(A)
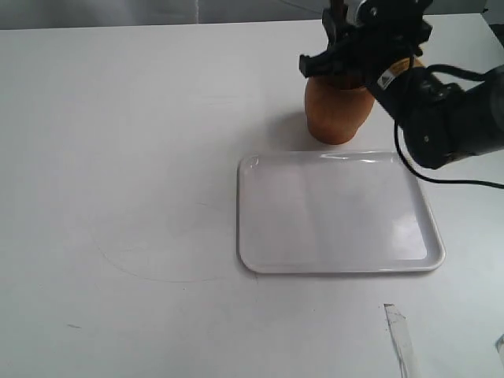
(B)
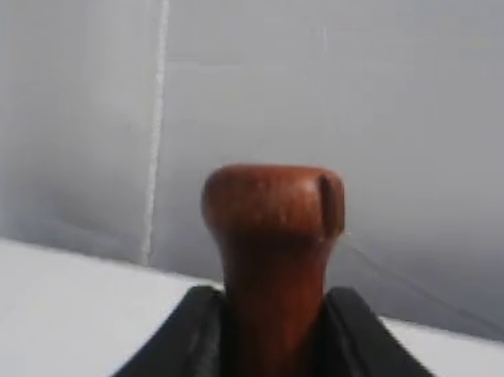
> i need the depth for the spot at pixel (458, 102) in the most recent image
About 465 millimeters.
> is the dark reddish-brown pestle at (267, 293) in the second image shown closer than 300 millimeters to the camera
yes
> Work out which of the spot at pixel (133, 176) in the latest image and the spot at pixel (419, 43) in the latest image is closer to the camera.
The spot at pixel (419, 43) in the latest image is nearer.
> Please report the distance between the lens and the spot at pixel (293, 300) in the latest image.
Its depth is about 106 millimeters.
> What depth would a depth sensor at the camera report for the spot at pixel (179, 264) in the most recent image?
About 584 millimeters from the camera.
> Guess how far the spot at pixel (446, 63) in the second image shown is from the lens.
Roughly 458 millimeters.
